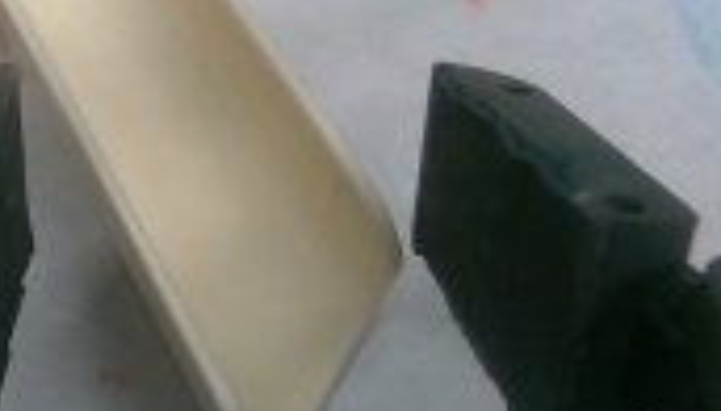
- Is point 559,157 nearer to the point the photo was taken from than point 132,18?
A) No B) Yes
- B
- Tell me the distance between the camera and point 274,224.
A) 0.20 m B) 0.12 m
- B
- What distance separates point 123,102 from the camera?
A) 0.06 m B) 0.12 m C) 0.03 m D) 0.26 m
- B
- What distance separates point 140,157 from the camera?
A) 0.12 m B) 0.08 m
- A
- I need to know: is point 521,6 over 0.3 m from the camera?
A) No B) Yes
- A
